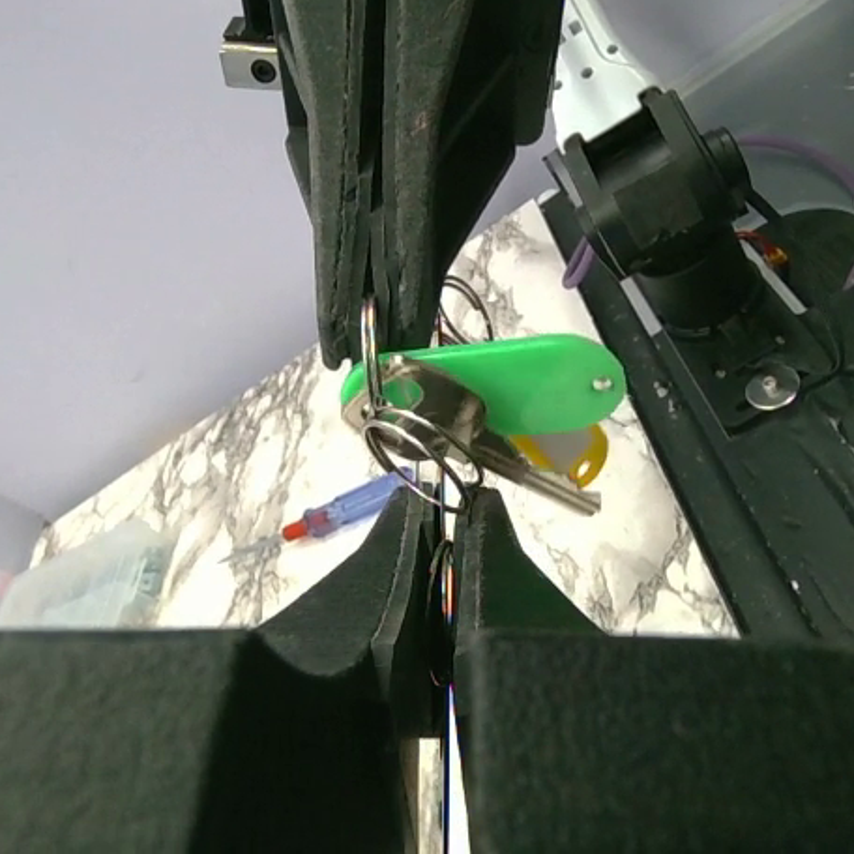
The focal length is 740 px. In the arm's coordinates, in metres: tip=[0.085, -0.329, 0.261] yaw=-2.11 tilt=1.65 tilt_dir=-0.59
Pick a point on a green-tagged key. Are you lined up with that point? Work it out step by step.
Green-tagged key: at (540, 384)
Spot straight below the gripper: (810, 817)
Error right in the image ~ 0.034 m (as if seen from straight overhead; perspective puts the point's pixel left of the landing spot)
Error up in the image ~ -0.003 m
Image right, in the arm's axes = (cos(yaw), sin(yaw)) = (cos(-2.11), sin(-2.11)) = (-0.513, -0.858)
Image up, in the arm's axes = (-sin(yaw), cos(yaw)) = (0.858, -0.513)
Move = error right * image right + error up * image up = 0.034 * (-0.513, -0.858) + (-0.003) * (0.858, -0.513) = (-0.020, -0.028) m
New position = tip + move = (0.085, -0.329) + (-0.020, -0.028) = (0.065, -0.357) m
Length of the move = sqrt((-0.020)**2 + (-0.028)**2) = 0.034 m
Lined up (within 0.02 m)? 0.034 >= 0.02, so no
